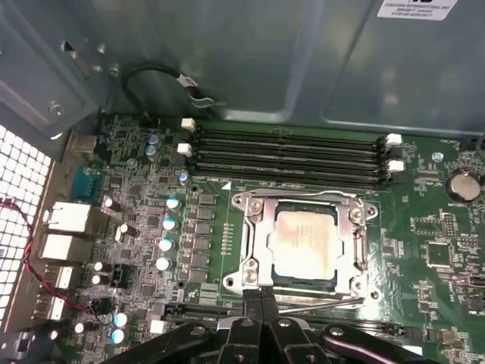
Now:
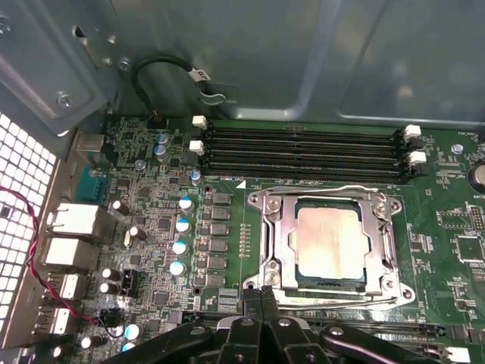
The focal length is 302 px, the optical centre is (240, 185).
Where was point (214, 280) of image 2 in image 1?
[197, 276]
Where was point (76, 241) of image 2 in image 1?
[70, 237]
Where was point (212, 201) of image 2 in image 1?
[198, 201]
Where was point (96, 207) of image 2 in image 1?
[89, 206]
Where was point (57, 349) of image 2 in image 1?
[54, 332]
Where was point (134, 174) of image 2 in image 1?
[126, 172]
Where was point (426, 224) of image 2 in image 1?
[399, 230]
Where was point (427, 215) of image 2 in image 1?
[402, 221]
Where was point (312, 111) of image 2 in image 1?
[298, 115]
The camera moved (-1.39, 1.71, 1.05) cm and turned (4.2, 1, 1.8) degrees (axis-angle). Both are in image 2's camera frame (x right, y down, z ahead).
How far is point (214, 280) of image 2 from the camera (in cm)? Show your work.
Match in image 1: (197, 276)
Lens distortion: small
Corrected for the turn = (197, 276) rotated by (-4.2, -1, -1.8) degrees = (194, 302)
Shift in y = 302 - 280 = 22 px
Pixels from centre = 302 - 185 = 117 px
Depth = (focal length · move down - pixels from centre · move ahead) / shift = (302 · 1.71 - 117 · 1.05) / 22 = (516.42 - 122.85) / 22 = 393.57 / 22 = 17.9 cm
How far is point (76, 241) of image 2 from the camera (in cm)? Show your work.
Match in image 1: (70, 237)
Lens distortion: small
Corrected for the turn = (70, 237) rotated by (-4.2, -1, -1.8) degrees = (62, 266)
Shift in y = 266 - 241 = 25 px
Pixels from centre = 266 - 185 = 81 px
Depth = (focal length · move down - pixels from centre · move ahead) / shift = (302 · 1.71 - 81 · 1.05) / 25 = (516.42 - 85.05) / 25 = 431.37 / 25 = 17.3 cm
